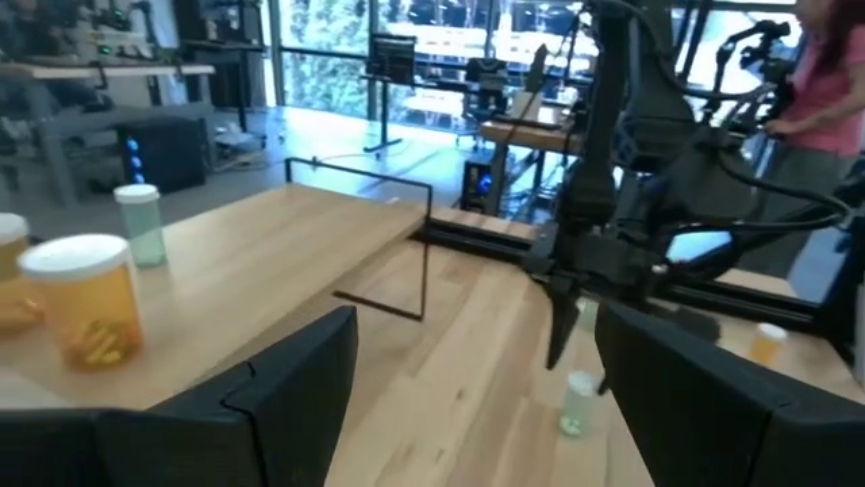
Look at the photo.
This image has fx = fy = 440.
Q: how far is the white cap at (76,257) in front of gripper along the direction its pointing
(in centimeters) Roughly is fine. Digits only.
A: 11
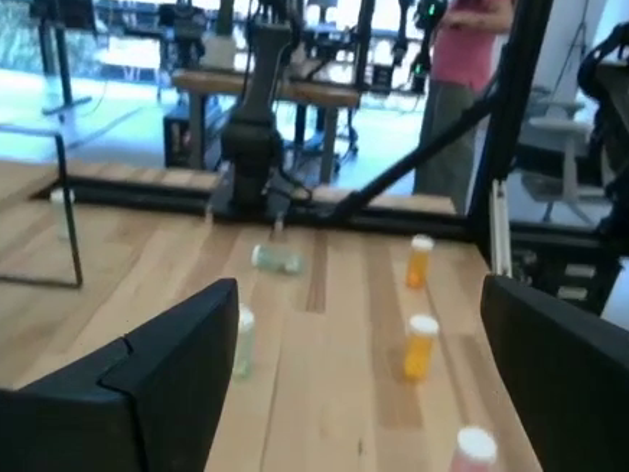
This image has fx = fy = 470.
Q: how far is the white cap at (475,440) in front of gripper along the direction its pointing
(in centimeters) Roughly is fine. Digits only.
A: 15
